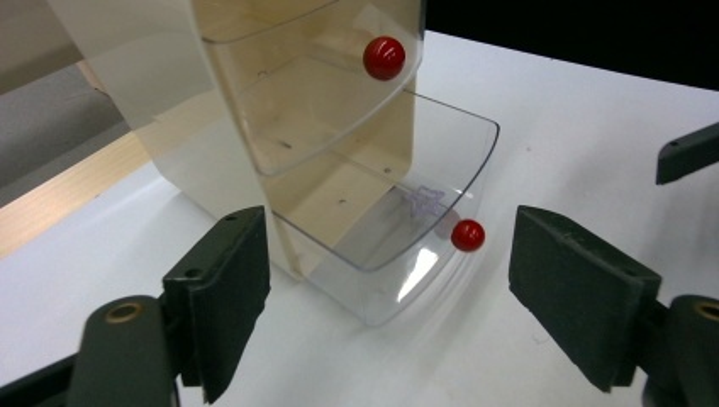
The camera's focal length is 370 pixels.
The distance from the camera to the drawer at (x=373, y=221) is 27.5 cm.
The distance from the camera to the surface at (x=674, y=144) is 19.5 cm.
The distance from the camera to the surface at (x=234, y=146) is 14.7 cm.
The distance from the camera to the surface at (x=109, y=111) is 172.8 cm.
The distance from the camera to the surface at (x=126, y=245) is 27.5 cm.
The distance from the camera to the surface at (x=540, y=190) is 28.6 cm.
